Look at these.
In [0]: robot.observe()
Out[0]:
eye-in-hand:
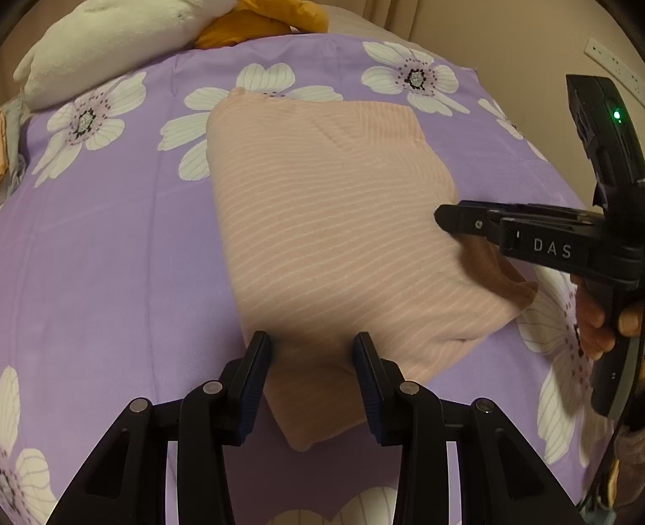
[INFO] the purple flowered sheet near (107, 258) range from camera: 15 cm.
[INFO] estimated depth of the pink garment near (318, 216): 14 cm.
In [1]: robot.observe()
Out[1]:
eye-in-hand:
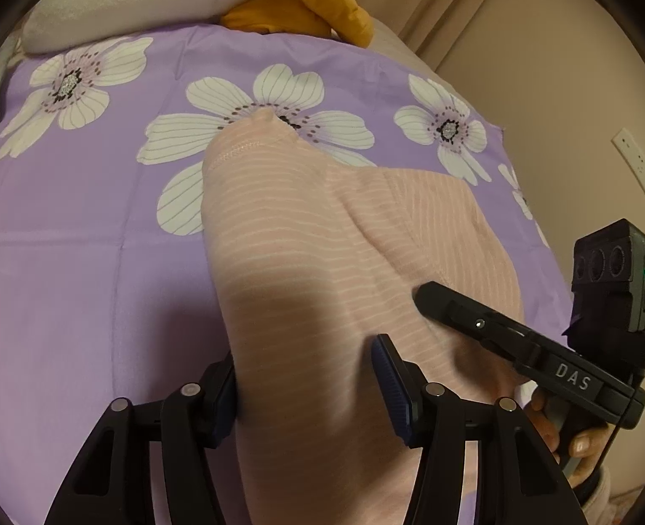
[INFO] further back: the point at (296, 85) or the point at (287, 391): The point at (296, 85).
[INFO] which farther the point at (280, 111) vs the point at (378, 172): The point at (280, 111).
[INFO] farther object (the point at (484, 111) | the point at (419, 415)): The point at (484, 111).
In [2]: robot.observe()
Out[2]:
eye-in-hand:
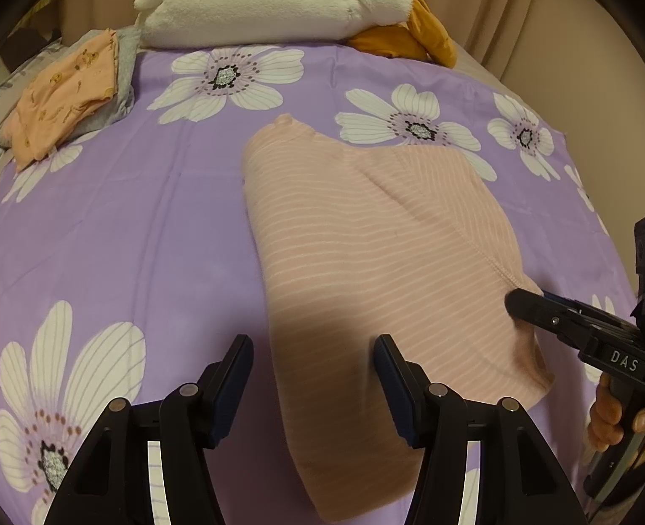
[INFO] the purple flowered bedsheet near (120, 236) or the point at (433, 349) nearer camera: The point at (433, 349).
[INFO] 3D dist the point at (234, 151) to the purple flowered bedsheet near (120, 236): 14 cm.
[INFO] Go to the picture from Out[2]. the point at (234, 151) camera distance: 23 cm.
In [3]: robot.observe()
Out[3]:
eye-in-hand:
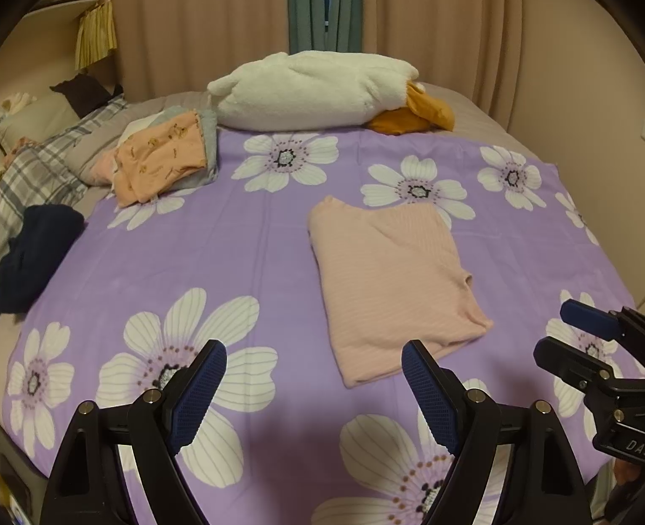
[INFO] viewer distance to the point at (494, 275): 33 cm.
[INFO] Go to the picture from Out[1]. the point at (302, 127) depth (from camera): 24 cm.
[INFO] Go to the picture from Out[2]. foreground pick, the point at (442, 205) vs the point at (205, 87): The point at (442, 205).
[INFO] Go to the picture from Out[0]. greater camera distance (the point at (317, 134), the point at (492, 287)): The point at (317, 134).
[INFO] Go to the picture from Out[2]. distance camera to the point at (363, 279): 14 cm.
